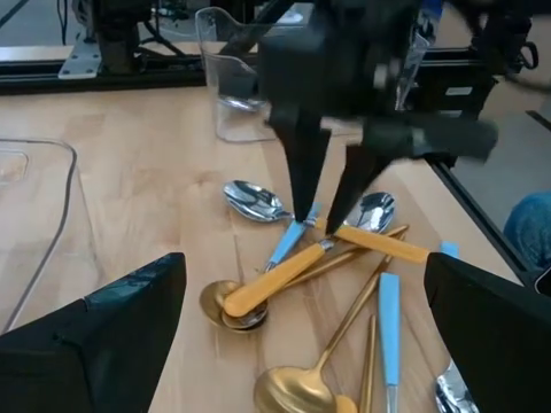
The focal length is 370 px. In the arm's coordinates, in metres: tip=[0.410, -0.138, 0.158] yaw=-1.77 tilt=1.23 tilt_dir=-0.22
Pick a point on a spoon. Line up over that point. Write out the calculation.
Spoon: pixel (290, 389)
Spot straight below the gripper: below the image
Error right in the image ≈ 0.009 m
Error up in the image ≈ 0.030 m
Image right, in the arm's axes = (cos(yaw), sin(yaw)) = (cos(-1.77), sin(-1.77)) = (-0.198, -0.980)
Image up, in the arm's axes = (-sin(yaw), cos(yaw)) = (0.980, -0.198)
Move = error right × image right + error up × image up = 0.009 × (-0.198, -0.980) + 0.030 × (0.980, -0.198) = (0.028, -0.015) m
New position = tip + move = (0.410, -0.138) + (0.028, -0.015) = (0.438, -0.153) m
Length of the move = √(0.028² + (-0.015)²) = 0.032 m
Lined up already (within 0.02 m)? 0.032 ≥ 0.02, so no
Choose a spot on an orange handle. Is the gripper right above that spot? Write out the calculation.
Orange handle: pixel (251, 294)
Spot straight below the gripper: below the image
Error right in the image ≈ -0.015 m
Error up in the image ≈ 0.097 m
Image right, in the arm's axes = (cos(yaw), sin(yaw)) = (cos(-1.77), sin(-1.77)) = (-0.198, -0.980)
Image up, in the arm's axes = (-sin(yaw), cos(yaw)) = (0.980, -0.198)
Move = error right × image right + error up × image up = -0.015 × (-0.198, -0.980) + 0.097 × (0.980, -0.198) = (0.098, -0.005) m
New position = tip + move = (0.410, -0.138) + (0.098, -0.005) = (0.508, -0.143) m
Length of the move = √(0.098² + (-0.005)²) = 0.098 m
Lined up (within 0.02 m)? 0.098 ≥ 0.02, so no
